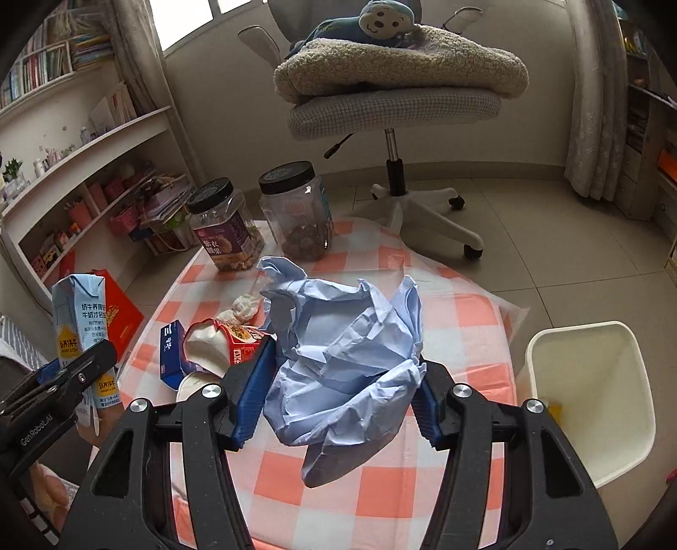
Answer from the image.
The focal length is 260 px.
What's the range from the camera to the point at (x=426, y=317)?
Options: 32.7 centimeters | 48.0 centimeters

32.7 centimeters

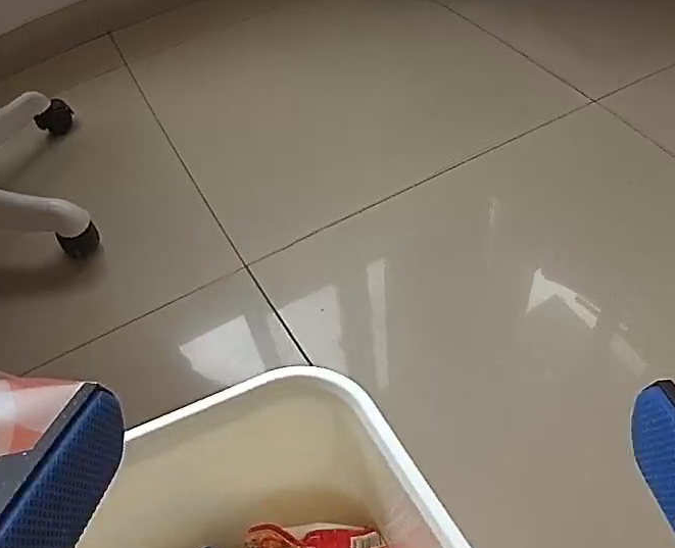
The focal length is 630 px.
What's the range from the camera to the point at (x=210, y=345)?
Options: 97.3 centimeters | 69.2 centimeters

69.2 centimeters

